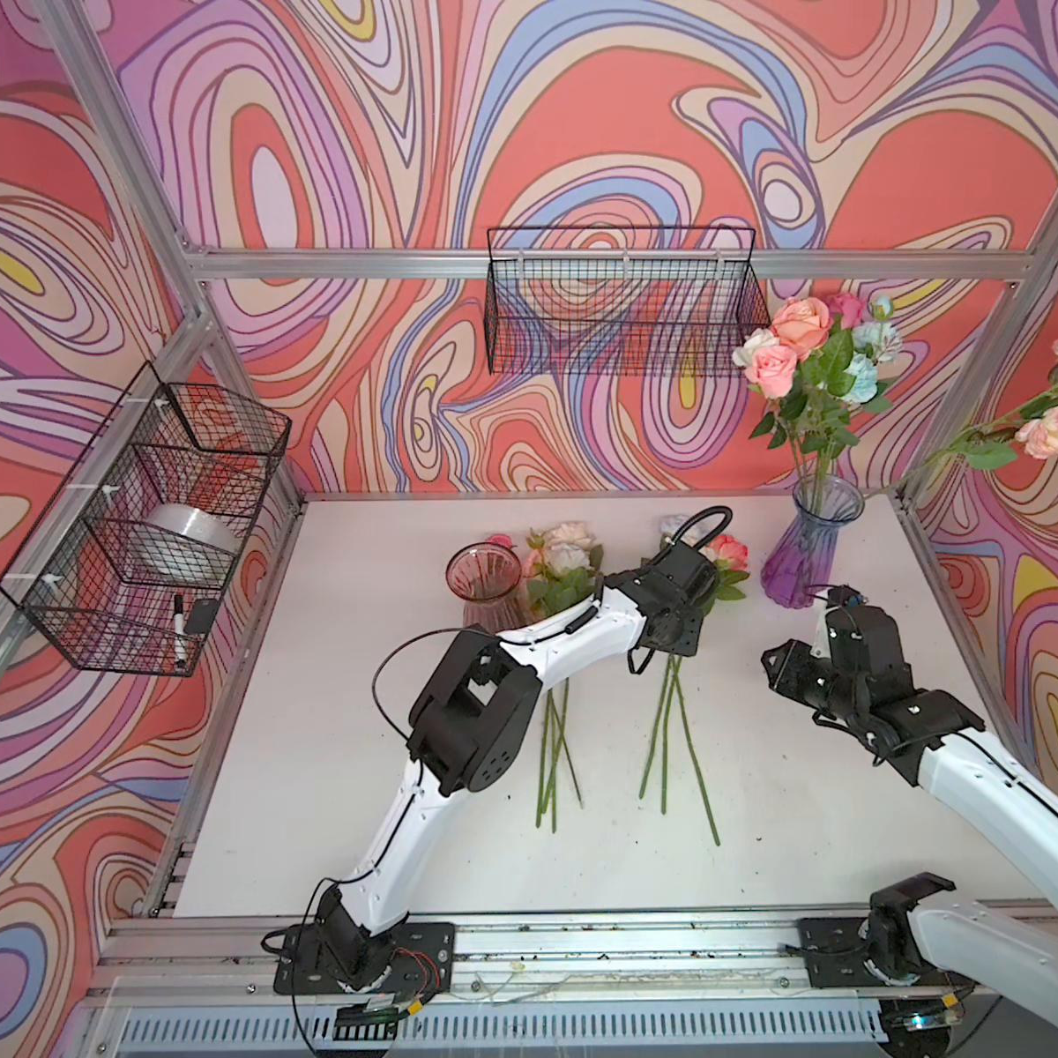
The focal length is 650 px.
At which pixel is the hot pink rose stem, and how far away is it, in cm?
(849, 310), 88.1 cm
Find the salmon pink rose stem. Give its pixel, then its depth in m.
(801, 324), 0.779 m
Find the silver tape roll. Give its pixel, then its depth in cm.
(178, 527), 75.1 cm
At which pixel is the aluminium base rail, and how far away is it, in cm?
(721, 983), 73.8 cm
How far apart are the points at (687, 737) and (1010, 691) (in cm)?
52.8
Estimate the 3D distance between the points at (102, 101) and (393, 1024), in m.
1.101
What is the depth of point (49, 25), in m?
0.692
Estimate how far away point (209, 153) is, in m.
0.819
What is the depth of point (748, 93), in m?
0.801
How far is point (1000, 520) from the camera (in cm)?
103.1
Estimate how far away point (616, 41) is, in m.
0.757
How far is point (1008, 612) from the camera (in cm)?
101.0
